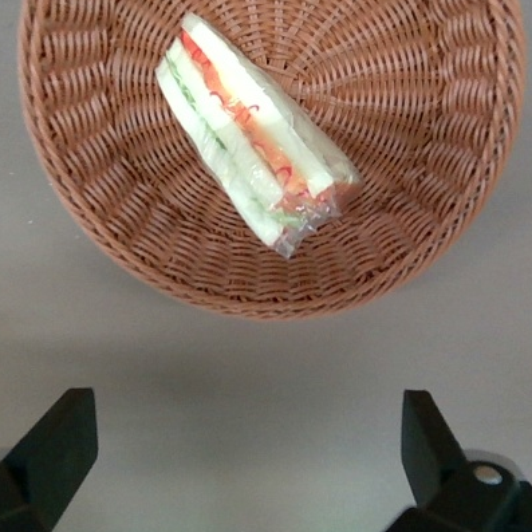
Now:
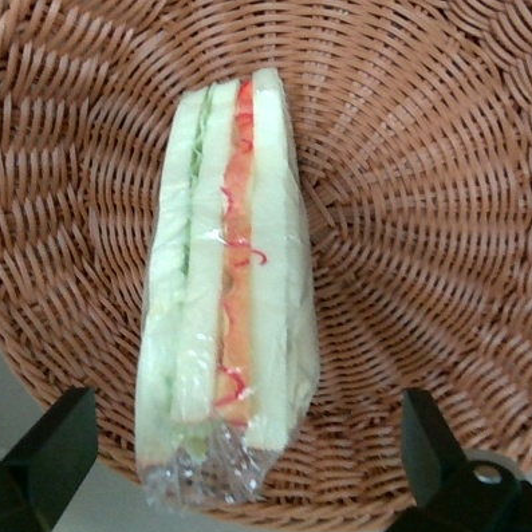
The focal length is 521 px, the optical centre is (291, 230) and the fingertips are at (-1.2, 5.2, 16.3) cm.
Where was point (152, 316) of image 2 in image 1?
[223, 181]
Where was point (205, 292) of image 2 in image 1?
[240, 146]
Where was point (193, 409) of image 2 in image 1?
[275, 198]
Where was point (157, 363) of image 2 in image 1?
[242, 195]
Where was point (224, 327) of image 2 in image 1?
[261, 153]
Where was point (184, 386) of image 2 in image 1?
[263, 194]
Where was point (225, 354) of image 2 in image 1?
[271, 164]
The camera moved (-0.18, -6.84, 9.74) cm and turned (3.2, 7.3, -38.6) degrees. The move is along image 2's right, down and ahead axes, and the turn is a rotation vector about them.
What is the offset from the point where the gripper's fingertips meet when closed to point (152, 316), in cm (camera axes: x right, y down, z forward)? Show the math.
In image 1: (223, 181)
Lens distortion: small
With the camera's turn undone = (223, 181) rotated by (-3.2, -7.3, 38.6) degrees = (197, 154)
Parallax in y = 154 - 316 = -162 px
Pixels from centre = 154 - 230 = -76 px
Depth = (focal length · move down - pixels from centre · move ahead) / parallax = (521 · (-6.84) - (-76) · 9.74) / (-162) = (-3563.64 - (-740.24)) / (-162) = -2823.4 / (-162) = 17.4 cm
Right of the camera = (x - centre x) · depth / focal length = (152 - 291) · 17.4 / 521 = -4.6 cm
Down from the camera = (y - centre y) · depth / focal length = (316 - 230) · 17.4 / 521 = 2.9 cm
Offset = (right, down, depth) - fingertips = (-4.6, 2.9, 17.4) - (-1.2, 5.2, 16.3) = (-3.4, -2.3, 1.1) cm
Between the fingers? no
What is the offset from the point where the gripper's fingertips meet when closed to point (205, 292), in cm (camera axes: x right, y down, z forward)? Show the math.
In image 1: (240, 146)
Lens distortion: small
With the camera's turn undone = (240, 146) rotated by (-3.2, -7.3, 38.6) degrees = (233, 138)
Parallax in y = 138 - 292 = -154 px
Pixels from centre = 138 - 230 = -92 px
Depth = (focal length · move down - pixels from centre · move ahead) / parallax = (521 · (-6.84) - (-92) · 9.74) / (-154) = (-3563.64 - (-896.08)) / (-154) = -2667.56 / (-154) = 17.3 cm
Right of the camera = (x - centre x) · depth / focal length = (205 - 291) · 17.3 / 521 = -2.9 cm
Down from the camera = (y - centre y) · depth / focal length = (292 - 230) · 17.3 / 521 = 2.1 cm
Offset = (right, down, depth) - fingertips = (-2.9, 2.1, 17.3) - (-1.2, 5.2, 16.3) = (-1.7, -3.1, 1.0) cm
Between the fingers? no
